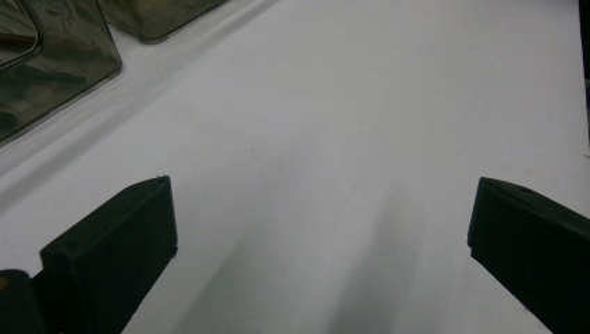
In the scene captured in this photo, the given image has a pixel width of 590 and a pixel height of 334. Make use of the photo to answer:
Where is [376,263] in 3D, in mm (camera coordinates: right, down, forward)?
(35, 41, 126)

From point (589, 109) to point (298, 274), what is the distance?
0.230 m

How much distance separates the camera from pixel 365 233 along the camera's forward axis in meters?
0.134

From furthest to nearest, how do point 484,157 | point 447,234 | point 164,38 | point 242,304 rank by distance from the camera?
point 164,38 > point 484,157 > point 447,234 > point 242,304

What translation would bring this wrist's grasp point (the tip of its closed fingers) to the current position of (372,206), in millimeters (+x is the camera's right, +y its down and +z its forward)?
(26, 12, 29)

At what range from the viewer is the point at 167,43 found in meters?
0.199

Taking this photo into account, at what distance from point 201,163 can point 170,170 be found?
0.047ft

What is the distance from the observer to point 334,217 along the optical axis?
13.6 cm

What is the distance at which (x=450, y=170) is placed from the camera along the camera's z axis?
0.159m

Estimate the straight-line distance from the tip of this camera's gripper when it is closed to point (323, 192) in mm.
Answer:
32

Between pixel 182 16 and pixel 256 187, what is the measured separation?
0.140 meters

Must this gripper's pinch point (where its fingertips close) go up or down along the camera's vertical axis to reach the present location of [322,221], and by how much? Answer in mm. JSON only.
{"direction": "down", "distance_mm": 18}

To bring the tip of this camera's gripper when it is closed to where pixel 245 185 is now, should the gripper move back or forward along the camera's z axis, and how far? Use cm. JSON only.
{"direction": "forward", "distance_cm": 2.9}

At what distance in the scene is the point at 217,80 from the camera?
18.3cm

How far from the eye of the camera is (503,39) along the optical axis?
0.247 meters

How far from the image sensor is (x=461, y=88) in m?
0.202

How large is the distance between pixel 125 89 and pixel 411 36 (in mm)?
207

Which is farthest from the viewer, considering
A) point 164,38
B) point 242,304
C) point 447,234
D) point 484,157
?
point 164,38

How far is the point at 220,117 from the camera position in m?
0.165

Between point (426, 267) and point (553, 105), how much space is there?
164mm

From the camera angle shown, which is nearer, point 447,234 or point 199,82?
point 447,234

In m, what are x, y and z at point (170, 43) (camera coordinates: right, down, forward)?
(-0.082, -0.081, 0.199)

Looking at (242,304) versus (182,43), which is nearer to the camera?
(242,304)

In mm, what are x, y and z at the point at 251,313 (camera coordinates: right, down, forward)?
(-16, 54, 110)

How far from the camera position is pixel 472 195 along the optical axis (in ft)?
0.496

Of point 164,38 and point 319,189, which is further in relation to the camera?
point 164,38

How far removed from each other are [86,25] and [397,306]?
7.63 inches
